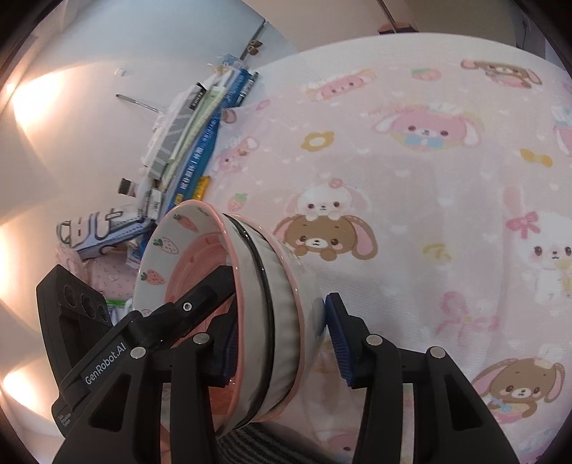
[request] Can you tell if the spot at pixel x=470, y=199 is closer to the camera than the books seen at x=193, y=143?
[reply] Yep
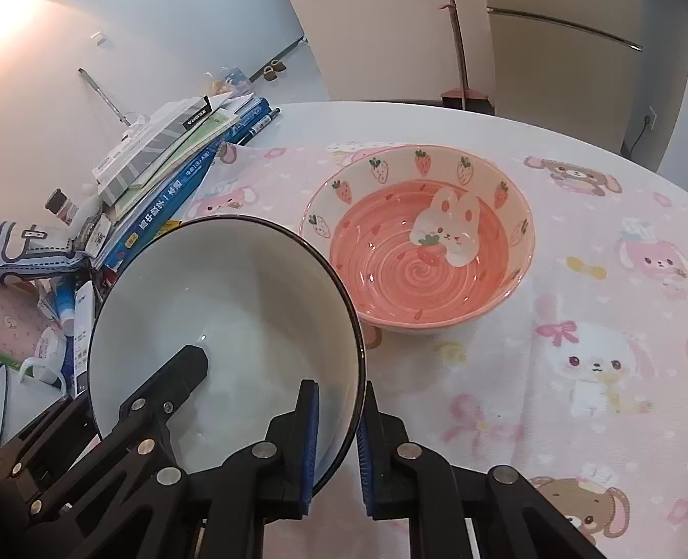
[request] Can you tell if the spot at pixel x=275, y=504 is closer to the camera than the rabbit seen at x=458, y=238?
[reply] Yep
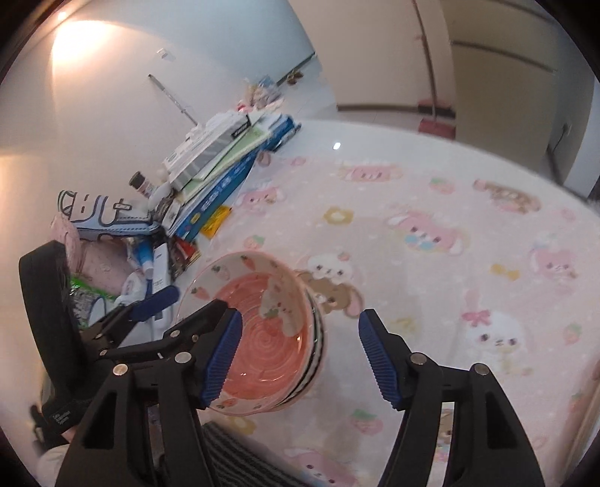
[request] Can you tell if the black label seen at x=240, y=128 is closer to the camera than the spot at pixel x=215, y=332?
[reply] Nope
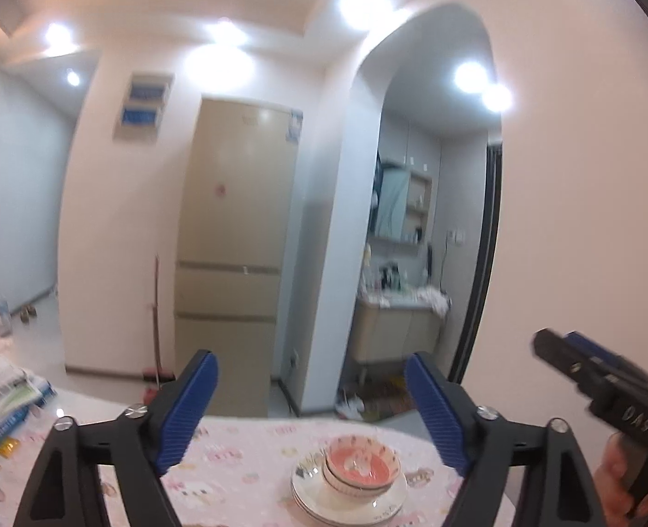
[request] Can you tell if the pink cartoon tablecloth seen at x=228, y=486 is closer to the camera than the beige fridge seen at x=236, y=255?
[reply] Yep
